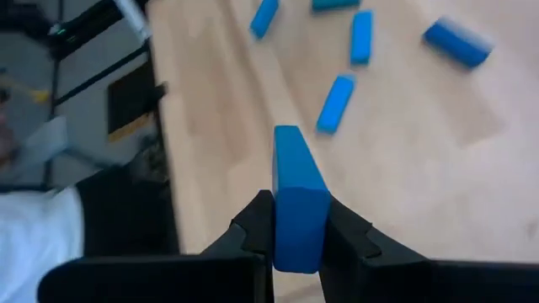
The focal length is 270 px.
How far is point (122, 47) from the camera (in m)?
2.10
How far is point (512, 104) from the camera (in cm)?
28.8
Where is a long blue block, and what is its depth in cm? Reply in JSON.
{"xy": [300, 189], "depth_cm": 7.9}
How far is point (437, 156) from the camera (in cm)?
30.1
